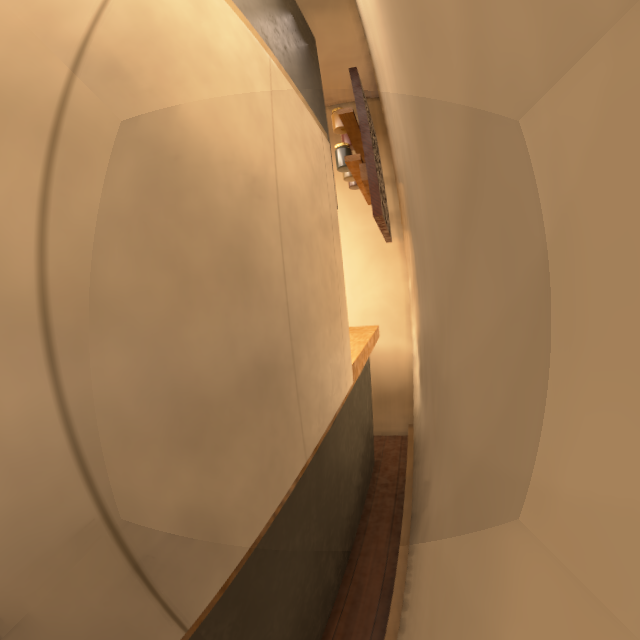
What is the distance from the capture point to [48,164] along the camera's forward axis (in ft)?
0.289

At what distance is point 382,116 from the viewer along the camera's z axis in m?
1.864

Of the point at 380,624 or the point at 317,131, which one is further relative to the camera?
the point at 380,624

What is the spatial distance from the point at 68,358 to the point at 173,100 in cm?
20.6

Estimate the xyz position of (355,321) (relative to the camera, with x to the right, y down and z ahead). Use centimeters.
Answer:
(25.8, 1.1, 213.3)

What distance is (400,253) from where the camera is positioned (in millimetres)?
1980

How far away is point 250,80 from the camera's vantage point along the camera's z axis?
11.35 inches

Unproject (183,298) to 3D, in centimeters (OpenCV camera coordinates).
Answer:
(-9.9, -1.6, 19.8)

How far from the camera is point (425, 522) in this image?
0.222 metres

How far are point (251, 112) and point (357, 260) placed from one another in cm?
182.1

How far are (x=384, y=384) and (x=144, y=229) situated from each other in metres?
2.123

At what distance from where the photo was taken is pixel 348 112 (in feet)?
3.622

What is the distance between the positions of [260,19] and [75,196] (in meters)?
0.824

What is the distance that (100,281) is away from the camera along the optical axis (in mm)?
130

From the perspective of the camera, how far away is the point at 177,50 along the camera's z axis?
6.29 inches

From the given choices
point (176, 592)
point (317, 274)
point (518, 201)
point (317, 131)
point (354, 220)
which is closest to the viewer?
point (518, 201)

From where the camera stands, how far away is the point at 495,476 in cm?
4.6

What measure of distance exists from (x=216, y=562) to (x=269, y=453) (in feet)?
0.452

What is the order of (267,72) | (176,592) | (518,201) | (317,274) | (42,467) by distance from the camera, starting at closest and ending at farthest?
1. (518,201)
2. (42,467)
3. (176,592)
4. (267,72)
5. (317,274)

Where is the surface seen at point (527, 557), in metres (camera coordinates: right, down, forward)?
(0.028, 0.033, 0.024)

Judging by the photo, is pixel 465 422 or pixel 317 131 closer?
pixel 465 422

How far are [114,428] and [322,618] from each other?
42.59 inches

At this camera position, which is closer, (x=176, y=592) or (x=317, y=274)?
(x=176, y=592)
